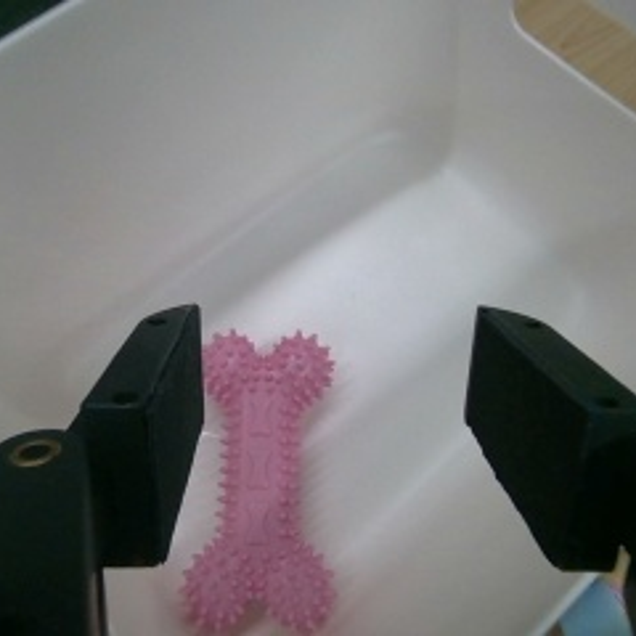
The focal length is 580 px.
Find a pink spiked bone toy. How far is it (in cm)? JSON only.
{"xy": [258, 563], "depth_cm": 21.4}
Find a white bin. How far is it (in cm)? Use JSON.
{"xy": [324, 165], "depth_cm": 29.6}
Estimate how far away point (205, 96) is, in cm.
21.5
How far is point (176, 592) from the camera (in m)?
0.224
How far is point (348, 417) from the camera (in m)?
0.258
